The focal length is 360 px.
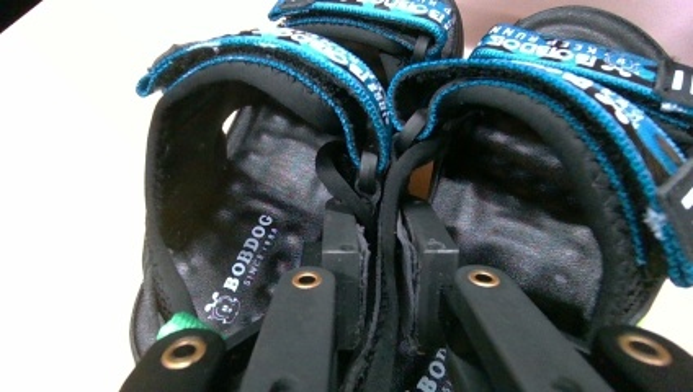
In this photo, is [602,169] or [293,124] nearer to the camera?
[602,169]

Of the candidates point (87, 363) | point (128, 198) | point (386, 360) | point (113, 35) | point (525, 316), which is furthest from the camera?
point (113, 35)

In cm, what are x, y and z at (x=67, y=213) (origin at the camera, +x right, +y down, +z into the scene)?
(-17.7, 1.1, 22.5)

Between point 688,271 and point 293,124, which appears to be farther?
point 293,124

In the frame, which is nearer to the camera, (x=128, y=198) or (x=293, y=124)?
(x=293, y=124)

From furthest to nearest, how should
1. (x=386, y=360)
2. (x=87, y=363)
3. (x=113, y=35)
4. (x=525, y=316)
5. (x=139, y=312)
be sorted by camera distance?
1. (x=113, y=35)
2. (x=87, y=363)
3. (x=139, y=312)
4. (x=386, y=360)
5. (x=525, y=316)

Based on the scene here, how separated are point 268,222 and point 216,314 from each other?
42 mm

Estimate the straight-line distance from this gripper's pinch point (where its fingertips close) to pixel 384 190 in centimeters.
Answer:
2.1

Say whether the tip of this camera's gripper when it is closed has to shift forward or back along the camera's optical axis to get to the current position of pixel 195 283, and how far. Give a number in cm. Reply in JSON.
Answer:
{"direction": "forward", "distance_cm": 2.5}

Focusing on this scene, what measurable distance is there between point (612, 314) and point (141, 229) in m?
0.226

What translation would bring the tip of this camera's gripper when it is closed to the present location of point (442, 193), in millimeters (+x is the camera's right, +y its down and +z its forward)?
(30, -7, 30)

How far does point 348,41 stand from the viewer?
0.104 meters

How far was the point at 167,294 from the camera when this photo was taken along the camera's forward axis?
107 millimetres

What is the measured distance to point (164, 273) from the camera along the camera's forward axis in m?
0.113

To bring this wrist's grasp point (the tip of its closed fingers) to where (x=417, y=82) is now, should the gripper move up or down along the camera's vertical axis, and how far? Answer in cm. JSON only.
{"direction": "up", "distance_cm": 3.7}

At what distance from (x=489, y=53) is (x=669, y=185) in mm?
47

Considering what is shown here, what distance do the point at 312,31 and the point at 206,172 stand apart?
2.88 inches

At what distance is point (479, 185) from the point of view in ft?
0.458

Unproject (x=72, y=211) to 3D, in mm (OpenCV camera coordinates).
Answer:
(-174, 10, 225)

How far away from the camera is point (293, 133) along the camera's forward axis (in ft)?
0.552

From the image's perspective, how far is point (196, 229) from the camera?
148 millimetres

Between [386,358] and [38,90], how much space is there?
0.349 m

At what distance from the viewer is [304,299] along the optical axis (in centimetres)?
6.3

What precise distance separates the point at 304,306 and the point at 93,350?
0.183m

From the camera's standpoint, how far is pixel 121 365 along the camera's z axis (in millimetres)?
177

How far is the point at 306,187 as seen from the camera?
0.160 m

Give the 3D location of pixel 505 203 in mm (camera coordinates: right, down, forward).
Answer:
(61, 3, 134)
